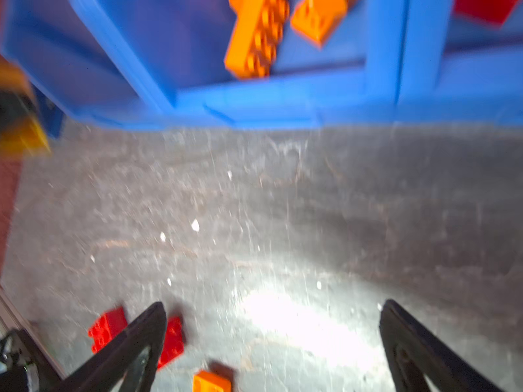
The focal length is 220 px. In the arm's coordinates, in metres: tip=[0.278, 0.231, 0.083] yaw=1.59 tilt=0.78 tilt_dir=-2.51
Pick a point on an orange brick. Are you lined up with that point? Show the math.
Orange brick: pixel (261, 15)
Spot straight below the gripper: (317, 280)
Gap right in the picture: about -0.023 m
Gap up in the picture: about 0.177 m
Picture right, in the arm's axes = (cos(yaw), sin(yaw)) = (cos(1.59), sin(1.59)) = (-0.019, 1.000)
Picture up, in the arm's axes = (-sin(yaw), cos(yaw)) = (-1.000, -0.019)
Move = gap right * picture right + gap up * picture up = -0.023 * (-0.019, 1.000) + 0.177 * (-1.000, -0.019) = (-0.177, -0.026) m
New position = tip + move = (0.278, 0.231) + (-0.177, -0.026) = (0.101, 0.205) m
Length of the move = sqrt((-0.177)^2 + (-0.026)^2) = 0.179 m
Lined up (within 0.02 m)? 0.179 >= 0.02, so no
